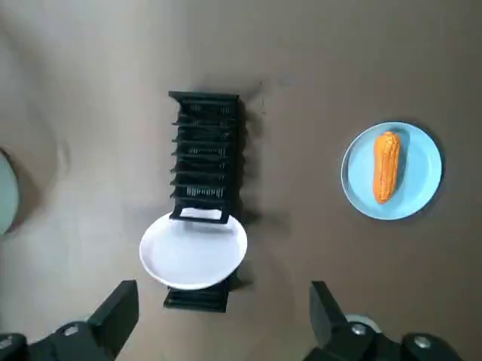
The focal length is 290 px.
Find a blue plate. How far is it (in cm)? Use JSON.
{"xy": [419, 178], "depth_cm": 55.6}
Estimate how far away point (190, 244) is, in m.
0.531
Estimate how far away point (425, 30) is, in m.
0.518
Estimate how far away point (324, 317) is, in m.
0.110
